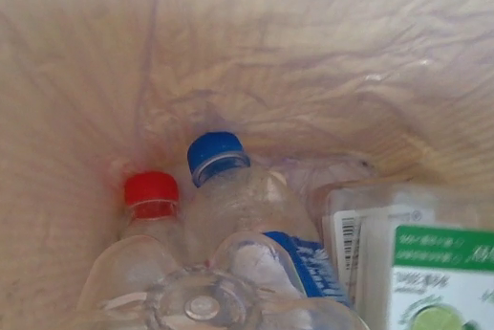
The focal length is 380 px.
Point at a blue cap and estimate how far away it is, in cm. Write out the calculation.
Pixel: (217, 152)
Endpoints: (189, 165), (241, 144)
Span in the image = √((241 - 189)² + (165 - 144)²) = 56 px
Actual span ≈ 2.9 cm
Distance = focal length · actual span / span in the image = 380 · 2.9 / 56 = 19.7 cm
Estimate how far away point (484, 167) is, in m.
0.184
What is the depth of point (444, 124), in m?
0.179
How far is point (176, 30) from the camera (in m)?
0.116
